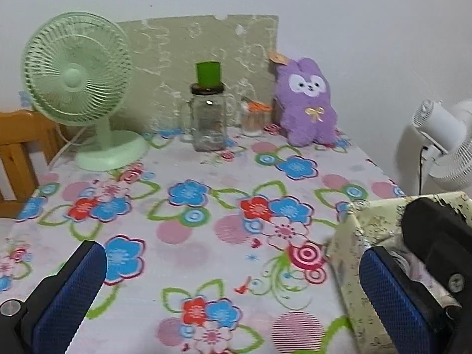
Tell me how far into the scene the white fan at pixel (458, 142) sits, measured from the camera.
68.6cm.
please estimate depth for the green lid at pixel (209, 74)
59.7cm.
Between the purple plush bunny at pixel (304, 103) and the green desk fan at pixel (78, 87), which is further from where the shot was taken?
The purple plush bunny.
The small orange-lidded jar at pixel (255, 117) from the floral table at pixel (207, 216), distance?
31.3cm.
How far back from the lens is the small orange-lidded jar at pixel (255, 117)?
70.4cm.
